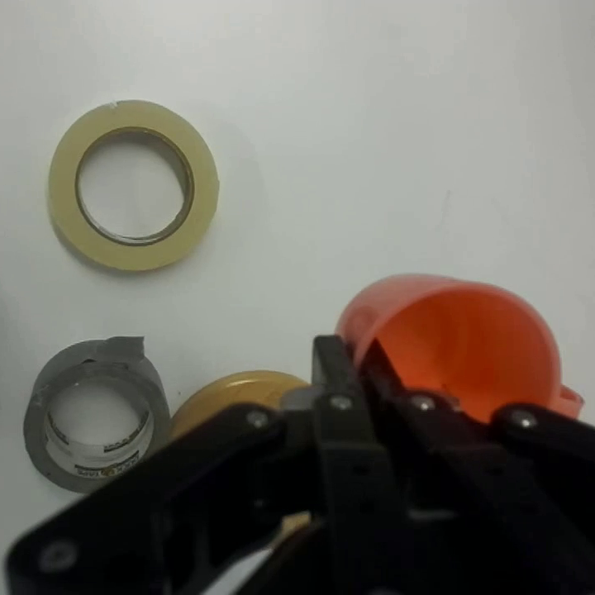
> Which way, left or right in the camera's view, would the orange cup move if kicked on the side turned toward the tan tape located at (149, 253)?
right
> Would the tan tape be cut away before the middle if you cropped the photo bit by bit from its right side?
no
> Would `dist(the orange cup) < dist(the tan tape)` evaluate to true, with dist measured from the camera?
yes
> With depth measured from the camera, does `depth(the tan tape) > depth(the orange cup)` hold?
yes
> If the camera had to dodge the orange cup, which way should it dodge, right or left?
left
